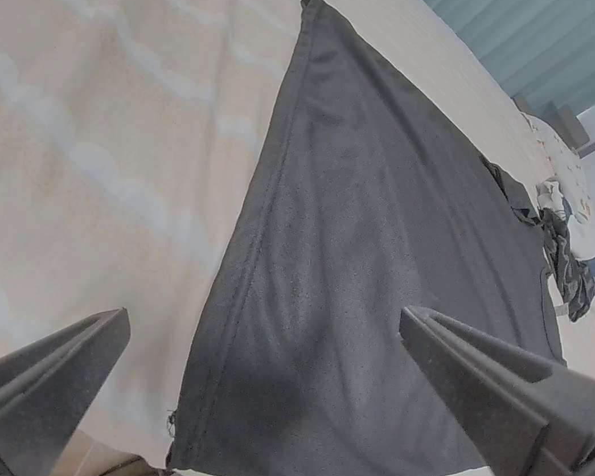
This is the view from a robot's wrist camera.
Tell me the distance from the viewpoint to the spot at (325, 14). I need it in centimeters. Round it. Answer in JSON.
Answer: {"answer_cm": 28}
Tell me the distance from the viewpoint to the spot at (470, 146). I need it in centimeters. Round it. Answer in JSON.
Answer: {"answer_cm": 40}
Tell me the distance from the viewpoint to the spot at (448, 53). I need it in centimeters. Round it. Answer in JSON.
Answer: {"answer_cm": 65}
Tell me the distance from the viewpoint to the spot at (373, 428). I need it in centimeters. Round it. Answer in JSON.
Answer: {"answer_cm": 16}
